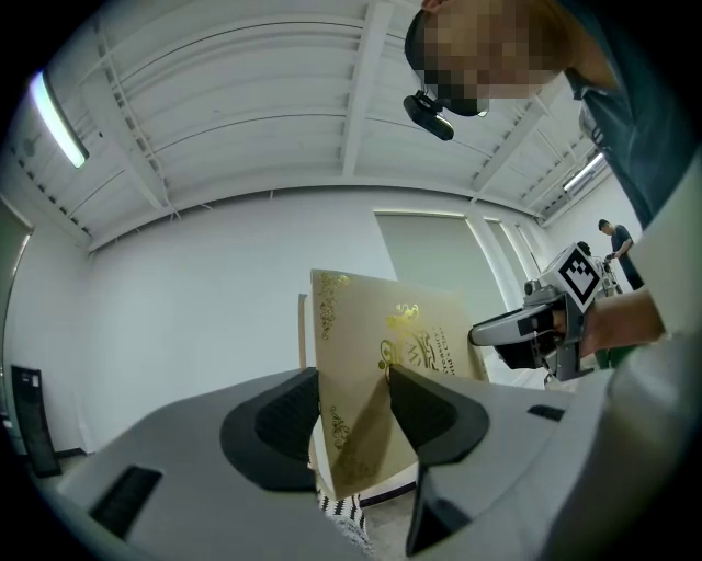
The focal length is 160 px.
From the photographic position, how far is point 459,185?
1.776 meters

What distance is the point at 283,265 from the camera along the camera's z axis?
1192mm

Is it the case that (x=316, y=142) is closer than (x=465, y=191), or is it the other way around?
(x=316, y=142)

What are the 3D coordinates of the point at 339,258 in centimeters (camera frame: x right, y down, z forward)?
(-10.7, -19.6, 128.9)

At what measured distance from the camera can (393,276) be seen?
1.301 m

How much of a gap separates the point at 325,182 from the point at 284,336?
138.4cm

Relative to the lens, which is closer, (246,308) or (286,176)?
(246,308)

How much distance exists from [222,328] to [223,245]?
69.2 centimetres

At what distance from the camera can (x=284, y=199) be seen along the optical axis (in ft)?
4.773

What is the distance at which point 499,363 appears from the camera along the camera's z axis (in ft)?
3.323

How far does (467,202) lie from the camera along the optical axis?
2.025 meters

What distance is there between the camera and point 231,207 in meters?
1.336

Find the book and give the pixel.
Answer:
(377,374)

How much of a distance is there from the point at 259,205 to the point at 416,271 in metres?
1.617

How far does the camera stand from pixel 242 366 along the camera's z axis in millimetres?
884

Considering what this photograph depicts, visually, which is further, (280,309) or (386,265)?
(386,265)

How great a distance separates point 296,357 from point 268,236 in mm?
984

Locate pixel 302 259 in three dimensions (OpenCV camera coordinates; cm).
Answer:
(-39.1, -18.3, 123.6)
